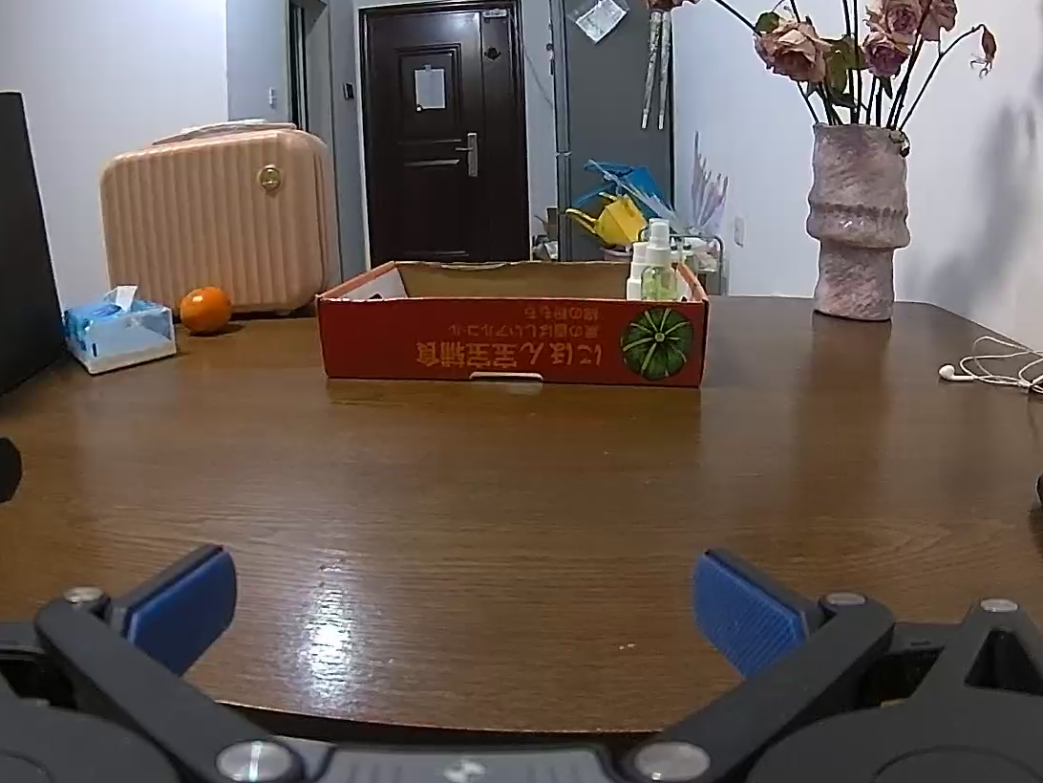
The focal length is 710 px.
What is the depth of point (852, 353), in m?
0.652
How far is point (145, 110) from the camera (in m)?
2.904
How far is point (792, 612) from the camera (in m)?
0.099
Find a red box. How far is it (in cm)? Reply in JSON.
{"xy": [409, 319], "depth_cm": 59.5}
